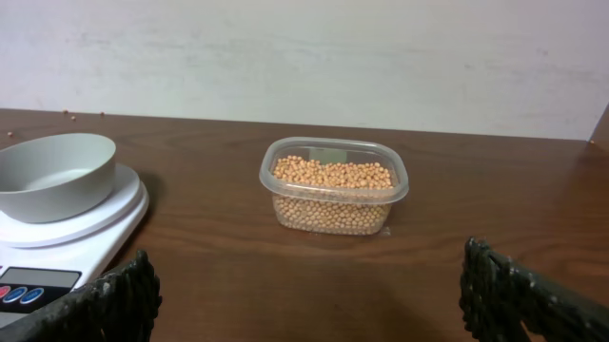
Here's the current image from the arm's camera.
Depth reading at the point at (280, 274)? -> 0.300 m
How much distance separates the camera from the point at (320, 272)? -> 0.304 m
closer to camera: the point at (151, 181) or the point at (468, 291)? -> the point at (468, 291)
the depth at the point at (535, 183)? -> 0.464 m
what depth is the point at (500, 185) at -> 0.454 m
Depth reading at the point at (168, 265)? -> 0.305 m
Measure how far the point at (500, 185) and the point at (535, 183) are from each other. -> 0.061 m
